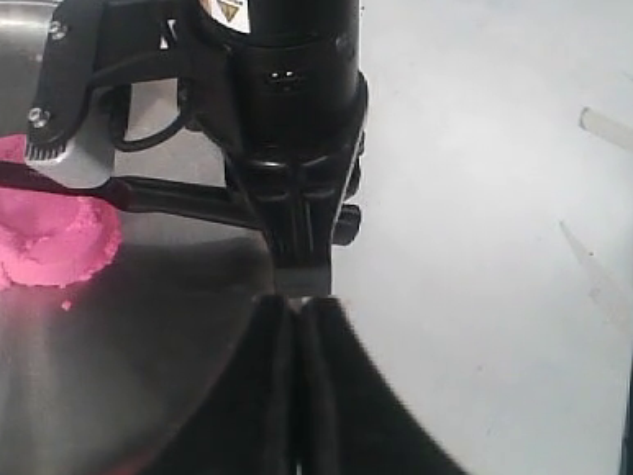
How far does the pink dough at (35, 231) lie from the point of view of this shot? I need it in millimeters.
345 mm
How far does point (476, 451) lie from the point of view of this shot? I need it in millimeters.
397 mm
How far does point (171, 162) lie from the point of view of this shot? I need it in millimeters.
419 mm
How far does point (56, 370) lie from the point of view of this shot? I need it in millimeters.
350 mm
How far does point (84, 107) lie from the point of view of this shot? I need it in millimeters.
264 mm
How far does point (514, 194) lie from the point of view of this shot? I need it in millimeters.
482 mm
